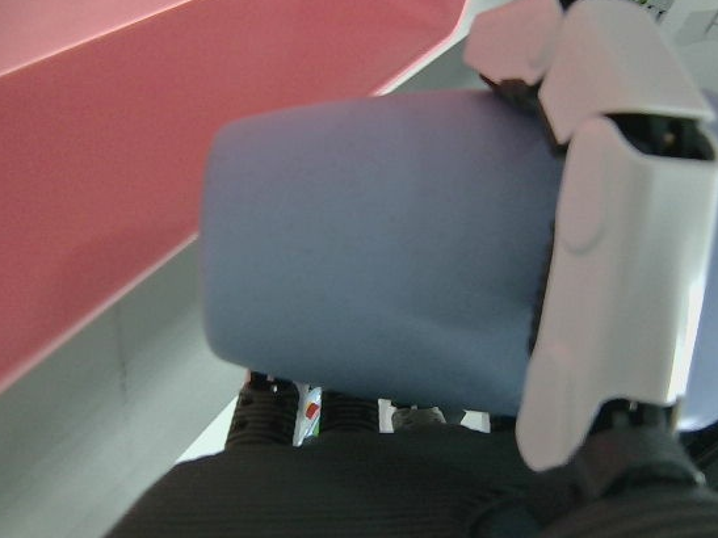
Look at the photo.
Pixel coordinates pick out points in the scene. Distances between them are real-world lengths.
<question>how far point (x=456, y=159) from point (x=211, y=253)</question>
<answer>around 5.1 centimetres</answer>
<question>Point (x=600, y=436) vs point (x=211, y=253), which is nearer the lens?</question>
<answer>point (x=600, y=436)</answer>
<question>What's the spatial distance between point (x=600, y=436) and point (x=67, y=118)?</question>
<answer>around 27.7 centimetres</answer>
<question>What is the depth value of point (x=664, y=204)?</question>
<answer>around 7.1 centimetres</answer>
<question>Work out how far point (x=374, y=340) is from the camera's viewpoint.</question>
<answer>around 12.0 centimetres</answer>
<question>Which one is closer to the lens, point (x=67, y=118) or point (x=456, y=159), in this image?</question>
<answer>point (x=456, y=159)</answer>
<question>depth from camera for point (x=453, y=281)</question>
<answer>around 11.4 centimetres</answer>
